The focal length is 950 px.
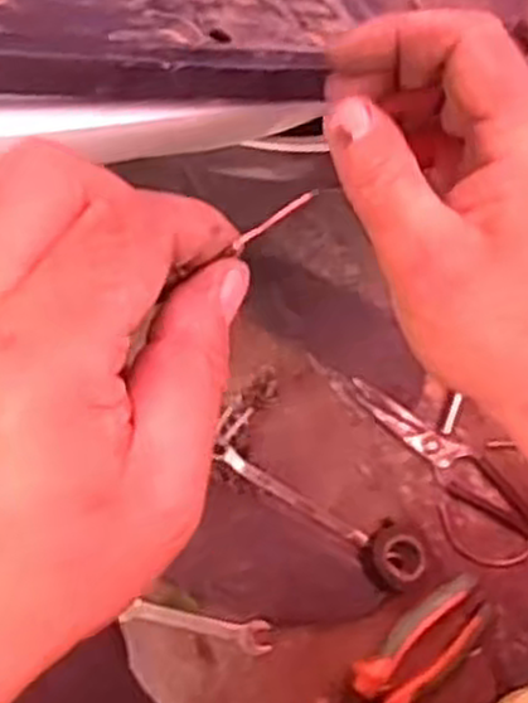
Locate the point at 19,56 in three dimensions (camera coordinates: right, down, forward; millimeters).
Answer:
(-72, -87, 274)

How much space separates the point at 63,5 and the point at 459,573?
647 millimetres

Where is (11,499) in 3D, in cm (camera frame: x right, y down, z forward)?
(-5.6, 3.3, 21.0)

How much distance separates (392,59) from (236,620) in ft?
1.974

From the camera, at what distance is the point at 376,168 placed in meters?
0.310

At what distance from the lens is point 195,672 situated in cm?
82.7

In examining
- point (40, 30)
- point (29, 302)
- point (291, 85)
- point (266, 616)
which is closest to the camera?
point (29, 302)

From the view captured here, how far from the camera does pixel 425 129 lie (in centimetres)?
36.0

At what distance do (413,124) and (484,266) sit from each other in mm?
81

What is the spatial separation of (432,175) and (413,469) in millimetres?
489

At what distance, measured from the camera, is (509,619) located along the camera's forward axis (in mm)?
820

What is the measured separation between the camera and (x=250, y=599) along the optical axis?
0.813 m

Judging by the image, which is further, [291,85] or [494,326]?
[291,85]

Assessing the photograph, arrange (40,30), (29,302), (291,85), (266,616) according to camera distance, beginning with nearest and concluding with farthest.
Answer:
(29,302) < (40,30) < (291,85) < (266,616)

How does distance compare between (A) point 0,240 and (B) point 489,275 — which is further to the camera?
(B) point 489,275

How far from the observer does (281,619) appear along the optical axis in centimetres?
81.5

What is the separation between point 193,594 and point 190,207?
0.621 meters

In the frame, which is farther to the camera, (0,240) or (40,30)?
(40,30)

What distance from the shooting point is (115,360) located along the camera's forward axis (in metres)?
0.221

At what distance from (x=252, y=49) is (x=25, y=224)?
172mm

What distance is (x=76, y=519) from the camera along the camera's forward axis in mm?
218

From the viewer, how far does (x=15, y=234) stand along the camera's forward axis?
0.225 meters

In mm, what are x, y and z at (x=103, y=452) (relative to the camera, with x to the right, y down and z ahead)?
(-37, 23, 219)
